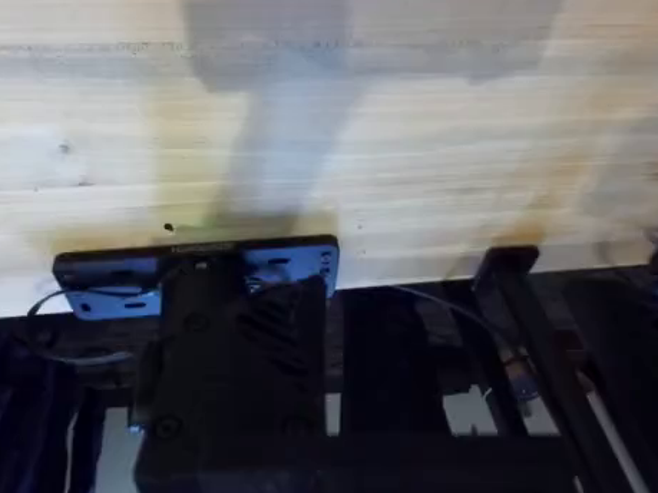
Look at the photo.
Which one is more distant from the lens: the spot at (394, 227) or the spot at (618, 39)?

The spot at (394, 227)

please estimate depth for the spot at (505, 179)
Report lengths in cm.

37.2 cm

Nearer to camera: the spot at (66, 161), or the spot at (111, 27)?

The spot at (111, 27)

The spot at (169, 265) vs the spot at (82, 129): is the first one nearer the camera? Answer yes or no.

No

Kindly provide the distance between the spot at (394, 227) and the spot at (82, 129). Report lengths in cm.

22.0 cm

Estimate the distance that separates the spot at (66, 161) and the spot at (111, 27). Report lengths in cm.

9.1 cm

